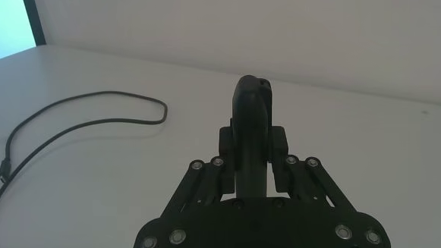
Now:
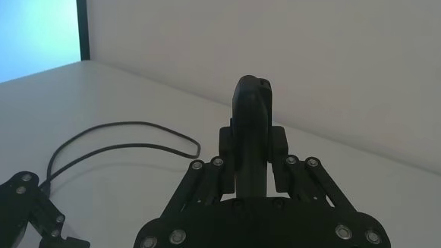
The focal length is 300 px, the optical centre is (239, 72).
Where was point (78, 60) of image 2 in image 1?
[33, 46]
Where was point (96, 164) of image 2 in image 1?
[60, 137]
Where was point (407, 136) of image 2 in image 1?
[370, 68]
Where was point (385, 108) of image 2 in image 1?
[345, 44]
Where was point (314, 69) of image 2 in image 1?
[273, 16]
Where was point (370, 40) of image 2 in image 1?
out of view
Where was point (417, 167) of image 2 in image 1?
[382, 96]
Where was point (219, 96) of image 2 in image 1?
[185, 60]
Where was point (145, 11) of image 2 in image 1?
out of view
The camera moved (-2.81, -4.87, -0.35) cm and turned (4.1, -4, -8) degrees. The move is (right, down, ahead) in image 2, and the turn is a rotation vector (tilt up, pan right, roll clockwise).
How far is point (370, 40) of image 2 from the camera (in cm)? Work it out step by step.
In image 1: out of view, so can't triangulate
Estimated depth: about 51.3 cm
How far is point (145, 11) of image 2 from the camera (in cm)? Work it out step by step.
In image 1: out of view, so can't triangulate
Estimated depth: about 70.3 cm
